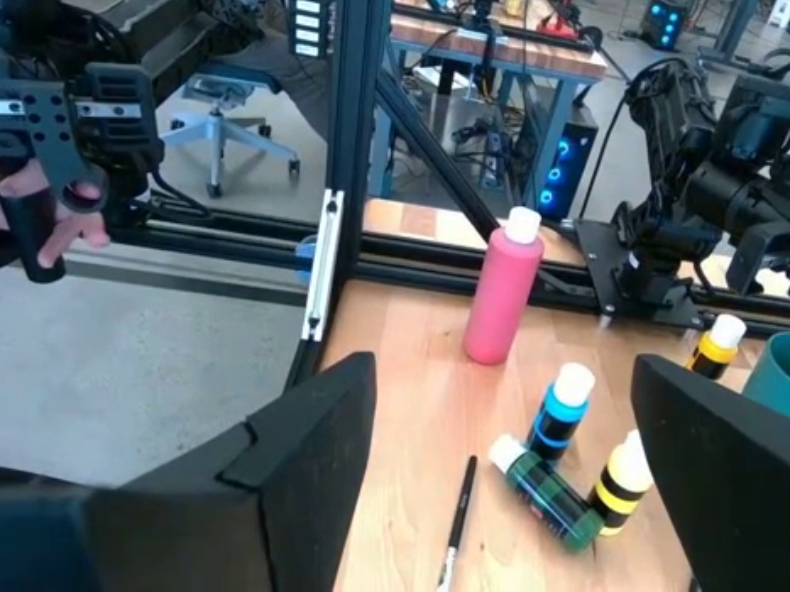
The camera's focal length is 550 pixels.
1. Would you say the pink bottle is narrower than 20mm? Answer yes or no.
No.
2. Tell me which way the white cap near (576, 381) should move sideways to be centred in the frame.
left
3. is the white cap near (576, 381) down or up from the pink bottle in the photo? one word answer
down
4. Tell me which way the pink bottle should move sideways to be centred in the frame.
left
